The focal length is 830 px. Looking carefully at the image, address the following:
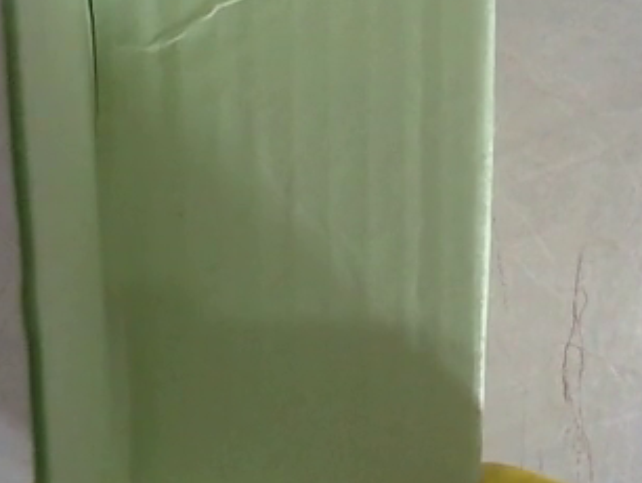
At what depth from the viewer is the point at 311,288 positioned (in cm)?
7.9

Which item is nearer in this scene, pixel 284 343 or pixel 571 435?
pixel 284 343

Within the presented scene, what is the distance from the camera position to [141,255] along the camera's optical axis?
7.7cm

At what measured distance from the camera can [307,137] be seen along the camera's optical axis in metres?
0.08

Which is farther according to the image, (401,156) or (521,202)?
(521,202)

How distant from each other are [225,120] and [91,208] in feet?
0.05

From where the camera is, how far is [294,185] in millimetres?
77

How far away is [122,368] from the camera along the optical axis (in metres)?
0.08

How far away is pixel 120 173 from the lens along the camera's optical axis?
7.6cm

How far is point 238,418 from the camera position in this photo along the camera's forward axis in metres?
0.08

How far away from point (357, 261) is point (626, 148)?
0.393ft

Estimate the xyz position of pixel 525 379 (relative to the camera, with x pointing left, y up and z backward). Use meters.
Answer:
(-0.045, -0.030, -0.186)

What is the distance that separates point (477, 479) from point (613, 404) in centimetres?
11.6

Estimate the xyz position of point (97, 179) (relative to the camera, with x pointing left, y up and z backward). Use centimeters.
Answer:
(2.1, 0.6, -7.5)

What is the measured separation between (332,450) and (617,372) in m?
0.12

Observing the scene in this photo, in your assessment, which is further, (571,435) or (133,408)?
(571,435)

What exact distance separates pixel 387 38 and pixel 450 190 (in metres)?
0.01

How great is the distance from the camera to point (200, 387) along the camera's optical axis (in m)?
0.08

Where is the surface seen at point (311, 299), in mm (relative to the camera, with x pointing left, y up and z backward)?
(1, -5, -79)

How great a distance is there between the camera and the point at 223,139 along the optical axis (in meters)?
0.08

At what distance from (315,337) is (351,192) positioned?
14mm
